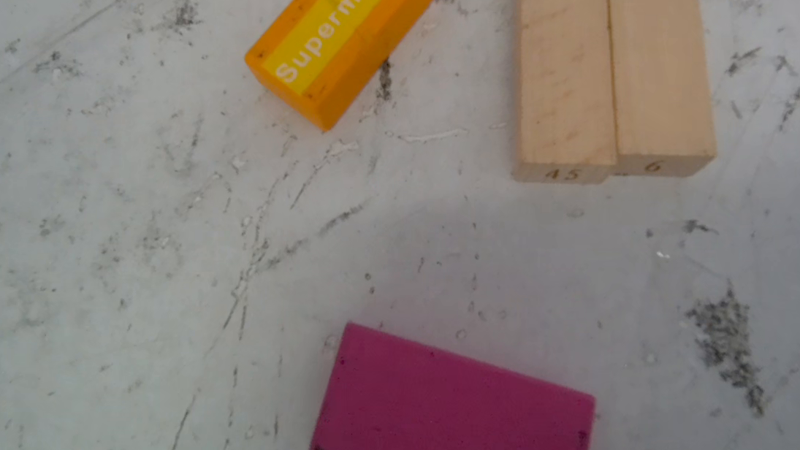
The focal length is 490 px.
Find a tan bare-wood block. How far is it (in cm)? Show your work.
Position in the image: (563, 13)
Endpoints: (517, 49), (610, 50)
Span in the image = sqrt((610 - 517)^2 + (50 - 49)^2) = 93 px
Real span: about 2.5 cm
Depth = focal length * real span / span in the image = 490 * 2.5 / 93 = 13.2 cm
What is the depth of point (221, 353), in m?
0.134
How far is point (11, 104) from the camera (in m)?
0.160
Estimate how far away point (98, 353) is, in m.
0.136
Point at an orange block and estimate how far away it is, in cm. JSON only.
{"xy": [315, 59], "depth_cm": 14.1}
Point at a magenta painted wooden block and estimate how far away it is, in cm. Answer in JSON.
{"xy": [466, 430], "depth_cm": 11.1}
